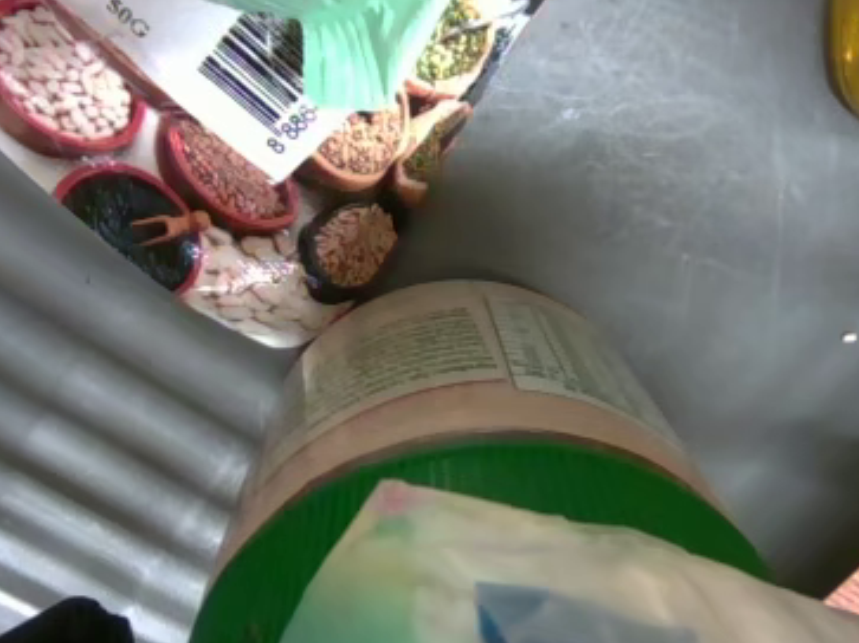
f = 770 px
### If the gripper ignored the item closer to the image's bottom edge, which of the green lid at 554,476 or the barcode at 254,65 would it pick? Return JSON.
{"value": "the barcode"}

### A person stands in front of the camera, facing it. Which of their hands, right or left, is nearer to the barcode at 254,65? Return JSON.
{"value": "right"}

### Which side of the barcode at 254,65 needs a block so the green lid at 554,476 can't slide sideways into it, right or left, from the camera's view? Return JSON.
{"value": "right"}

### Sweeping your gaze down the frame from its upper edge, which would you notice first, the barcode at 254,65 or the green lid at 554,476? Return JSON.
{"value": "the barcode"}

